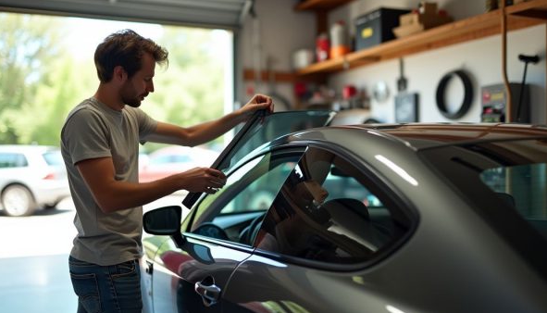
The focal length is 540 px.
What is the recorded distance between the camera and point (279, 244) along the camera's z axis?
1.39 meters

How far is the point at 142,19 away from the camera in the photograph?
20.1 ft

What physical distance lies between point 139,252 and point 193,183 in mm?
366

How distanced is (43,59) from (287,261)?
67.9 feet

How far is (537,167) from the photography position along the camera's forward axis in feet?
7.66

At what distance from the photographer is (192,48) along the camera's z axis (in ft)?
75.7

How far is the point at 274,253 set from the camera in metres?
1.37

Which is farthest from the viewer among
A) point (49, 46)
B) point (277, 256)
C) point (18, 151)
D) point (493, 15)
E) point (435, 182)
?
point (49, 46)

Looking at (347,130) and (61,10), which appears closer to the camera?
(347,130)

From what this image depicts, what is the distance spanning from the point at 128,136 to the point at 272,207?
0.66 m

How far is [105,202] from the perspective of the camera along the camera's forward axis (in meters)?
1.58

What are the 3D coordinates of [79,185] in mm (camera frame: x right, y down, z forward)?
(-627, 94, 1713)

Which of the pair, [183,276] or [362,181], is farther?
[183,276]

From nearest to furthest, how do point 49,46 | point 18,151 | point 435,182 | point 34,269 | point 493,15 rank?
1. point 435,182
2. point 493,15
3. point 34,269
4. point 18,151
5. point 49,46

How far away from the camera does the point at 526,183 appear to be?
7.04 feet

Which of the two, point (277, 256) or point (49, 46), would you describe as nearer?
point (277, 256)

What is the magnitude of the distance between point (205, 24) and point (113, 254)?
5145 millimetres

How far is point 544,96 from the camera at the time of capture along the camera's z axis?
408cm

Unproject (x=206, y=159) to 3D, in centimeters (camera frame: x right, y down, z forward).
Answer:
(-138, 7, 1111)

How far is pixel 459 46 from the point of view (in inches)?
193

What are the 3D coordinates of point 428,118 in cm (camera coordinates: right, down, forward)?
(151, -37, 531)

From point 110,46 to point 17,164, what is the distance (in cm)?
778

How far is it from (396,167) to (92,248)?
3.42 feet
